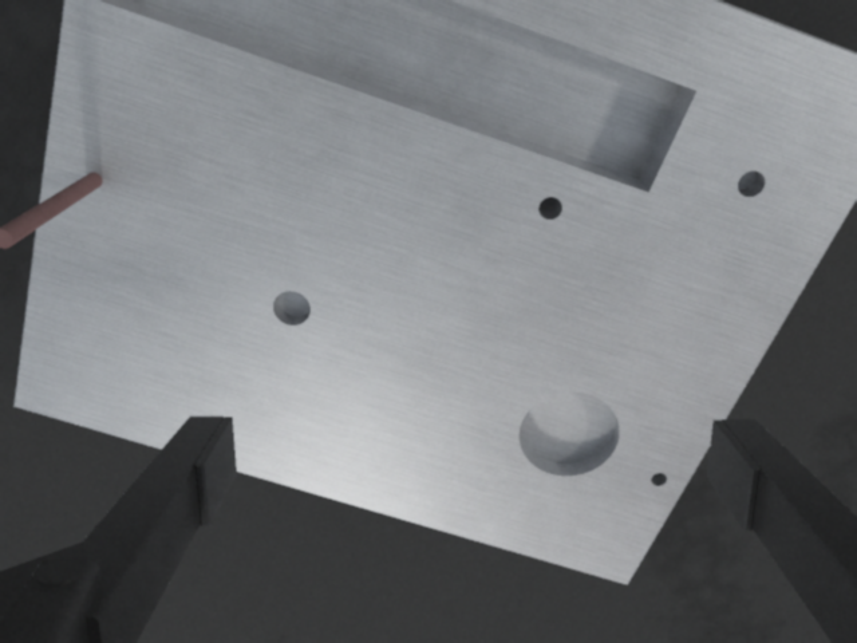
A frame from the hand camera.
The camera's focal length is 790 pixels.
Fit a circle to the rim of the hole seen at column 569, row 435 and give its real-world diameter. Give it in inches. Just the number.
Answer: 1.2
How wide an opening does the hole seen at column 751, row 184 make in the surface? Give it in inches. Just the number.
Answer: 0.3
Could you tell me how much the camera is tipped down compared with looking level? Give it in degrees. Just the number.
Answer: 65
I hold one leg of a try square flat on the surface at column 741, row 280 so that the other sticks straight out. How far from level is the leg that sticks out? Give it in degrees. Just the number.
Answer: 90
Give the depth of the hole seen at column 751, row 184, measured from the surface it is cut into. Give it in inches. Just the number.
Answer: 0.3
